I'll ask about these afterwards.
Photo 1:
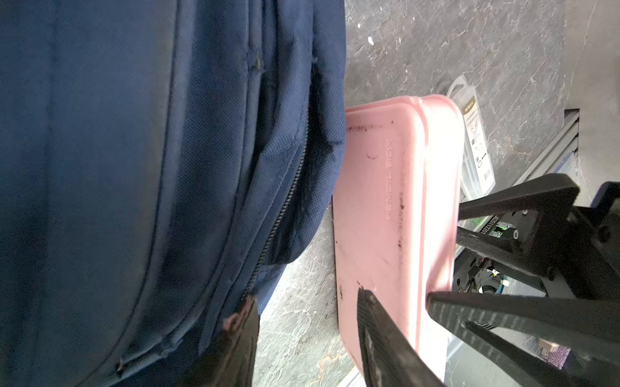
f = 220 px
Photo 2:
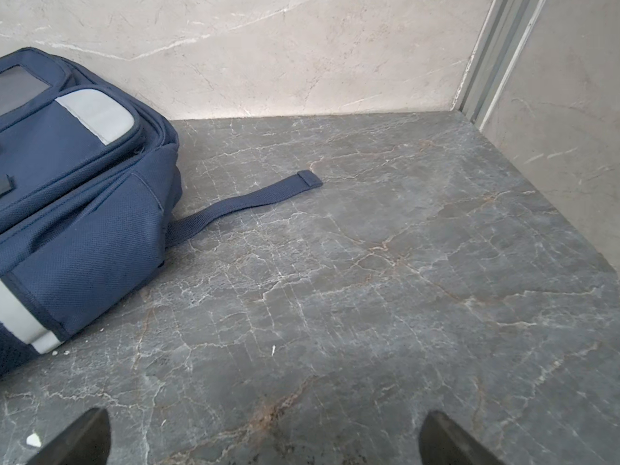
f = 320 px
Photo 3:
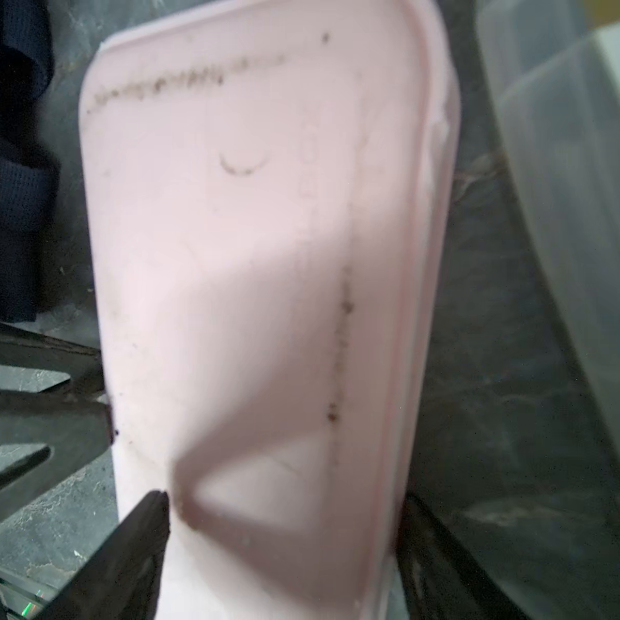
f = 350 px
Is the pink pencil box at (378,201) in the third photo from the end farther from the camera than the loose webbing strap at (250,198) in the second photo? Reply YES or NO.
NO.
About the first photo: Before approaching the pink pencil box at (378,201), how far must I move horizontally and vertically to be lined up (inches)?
1.5 inches right; 1.1 inches up.
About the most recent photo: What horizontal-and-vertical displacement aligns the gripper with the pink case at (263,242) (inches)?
0.1 inches left; 2.7 inches up.
